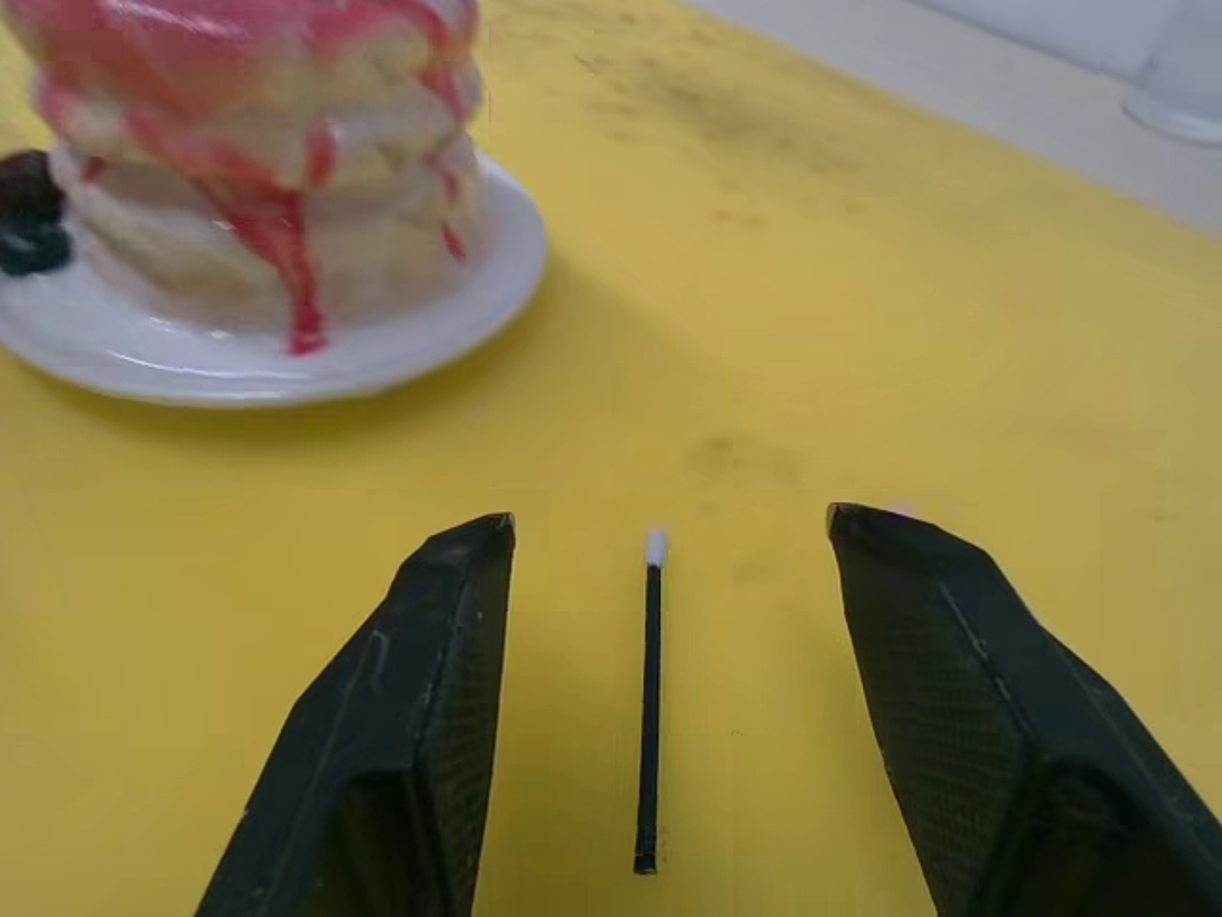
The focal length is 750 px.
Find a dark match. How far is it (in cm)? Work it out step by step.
Pixel: (650, 705)
Endpoints: (645, 874), (654, 532)
Size in pixels = sqrt((654 - 645)**2 + (874 - 532)**2) = 342 px
True size ~ 5.6 cm
Distance from the camera = focal length * true size / size in pixels = 750 * 5.6 / 342 = 12.3 cm
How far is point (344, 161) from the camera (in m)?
0.132
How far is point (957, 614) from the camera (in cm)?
7.2
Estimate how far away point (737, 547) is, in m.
0.138
